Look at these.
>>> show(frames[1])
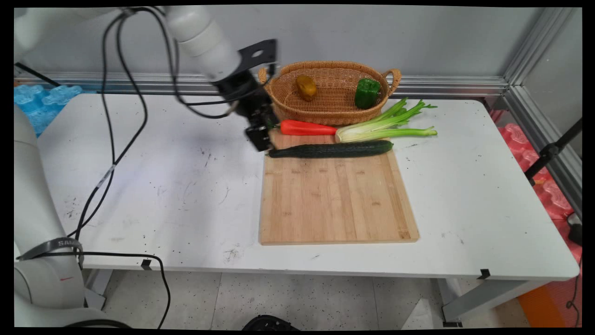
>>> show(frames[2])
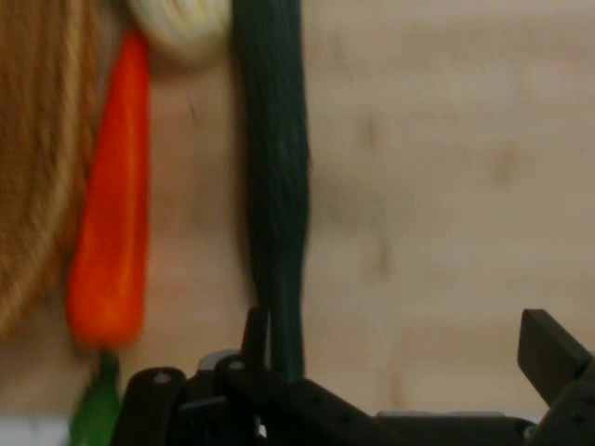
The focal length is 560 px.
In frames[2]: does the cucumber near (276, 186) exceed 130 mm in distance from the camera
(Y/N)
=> Y
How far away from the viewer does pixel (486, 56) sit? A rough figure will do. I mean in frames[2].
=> about 341 mm
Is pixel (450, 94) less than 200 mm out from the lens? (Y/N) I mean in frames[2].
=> N
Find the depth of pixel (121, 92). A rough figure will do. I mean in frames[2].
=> about 335 mm
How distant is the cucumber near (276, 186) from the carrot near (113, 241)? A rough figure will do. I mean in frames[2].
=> about 99 mm
